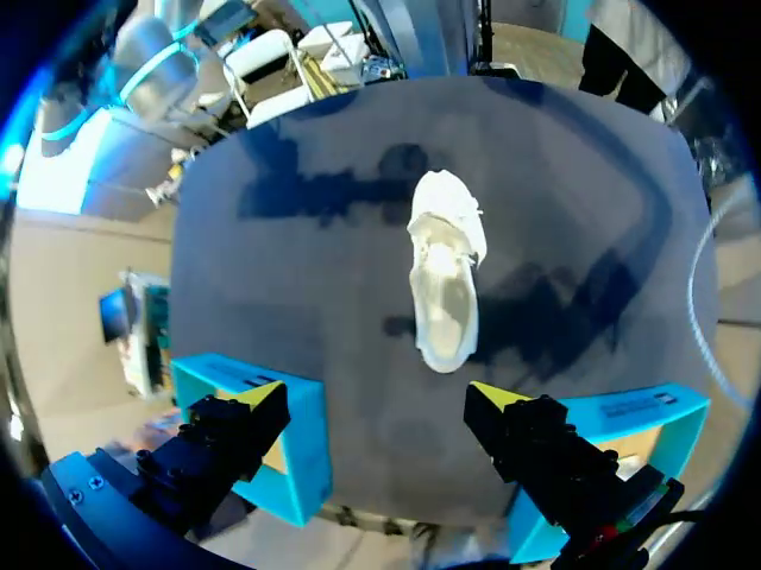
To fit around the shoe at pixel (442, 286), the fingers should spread 7.5 centimetres.
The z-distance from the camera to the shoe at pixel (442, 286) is 28.4 centimetres.
